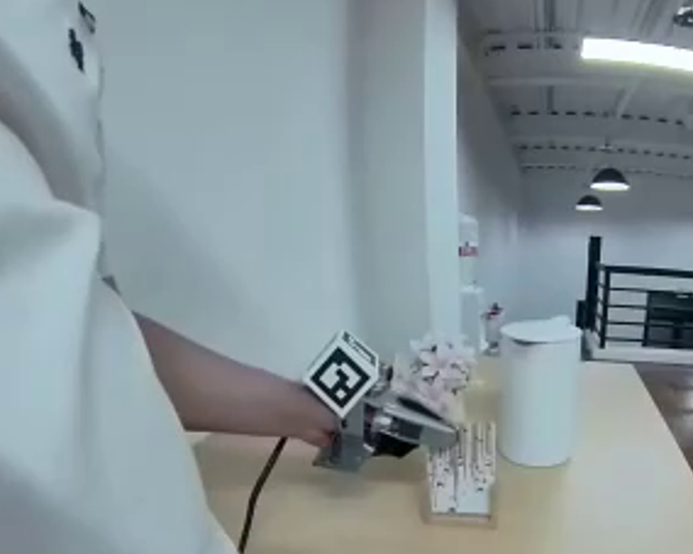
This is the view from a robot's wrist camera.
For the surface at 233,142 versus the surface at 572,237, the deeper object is the surface at 572,237.
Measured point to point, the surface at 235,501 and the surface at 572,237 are 5.80 m apart.
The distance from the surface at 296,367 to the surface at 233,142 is 0.63 m.
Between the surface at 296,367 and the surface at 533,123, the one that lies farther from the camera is the surface at 533,123.
